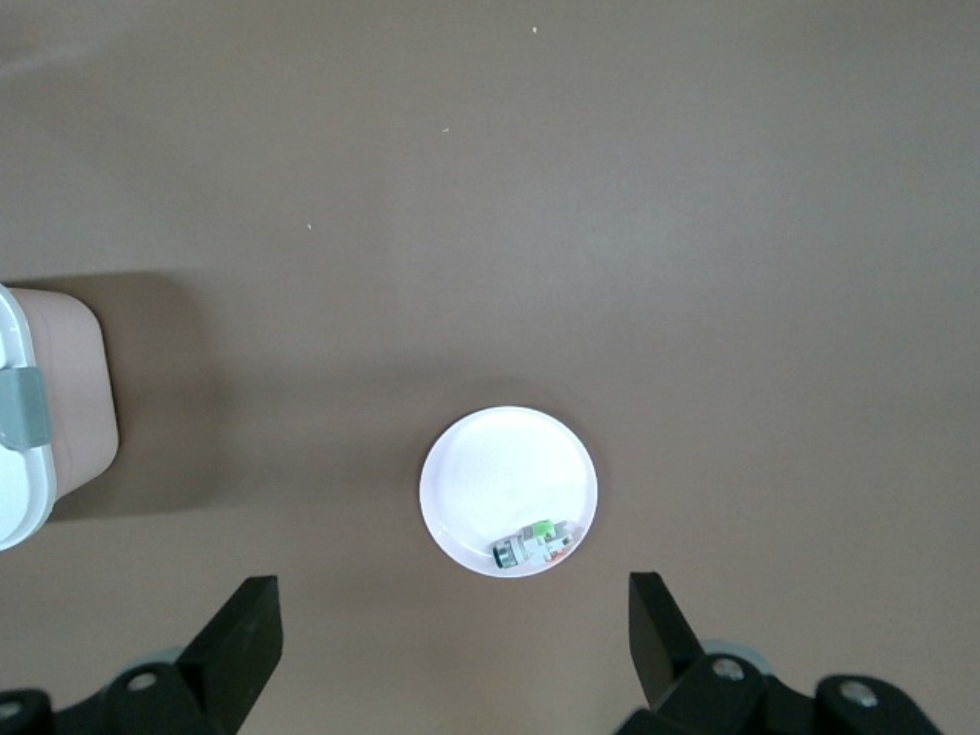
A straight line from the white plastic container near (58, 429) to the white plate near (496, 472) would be 16 inches long.
